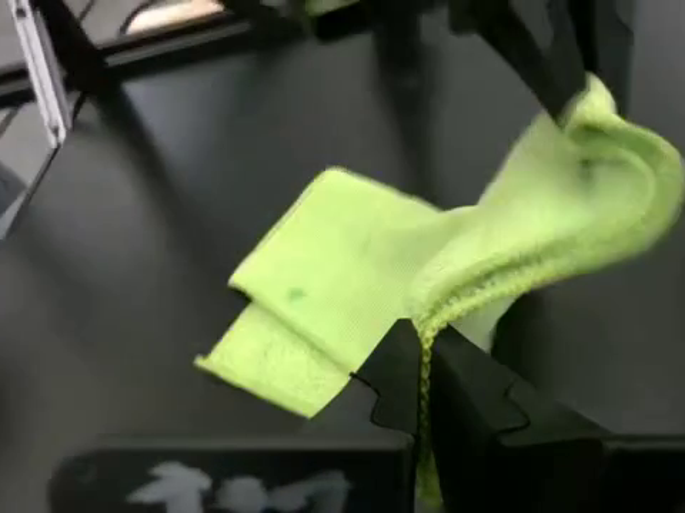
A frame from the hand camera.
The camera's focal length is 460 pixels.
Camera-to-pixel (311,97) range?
422 millimetres.

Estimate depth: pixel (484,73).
383 millimetres.

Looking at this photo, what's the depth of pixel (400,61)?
423 millimetres.

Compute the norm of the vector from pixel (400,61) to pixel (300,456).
437 millimetres.

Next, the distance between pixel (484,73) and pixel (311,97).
153 millimetres.

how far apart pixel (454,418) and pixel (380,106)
350 millimetres.

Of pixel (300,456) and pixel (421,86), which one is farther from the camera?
Pixel (421,86).

